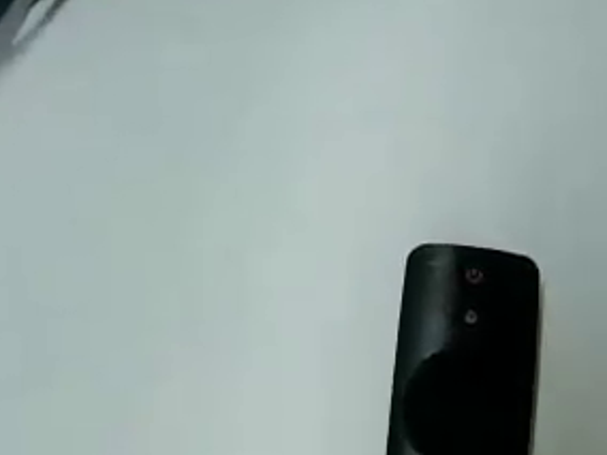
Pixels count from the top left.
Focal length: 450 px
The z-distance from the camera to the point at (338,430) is 118 millimetres.
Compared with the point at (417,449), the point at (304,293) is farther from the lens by 43 millimetres.
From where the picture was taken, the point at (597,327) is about 108 millimetres away.
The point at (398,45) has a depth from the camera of 170 millimetres.
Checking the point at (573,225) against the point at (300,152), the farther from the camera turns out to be the point at (300,152).
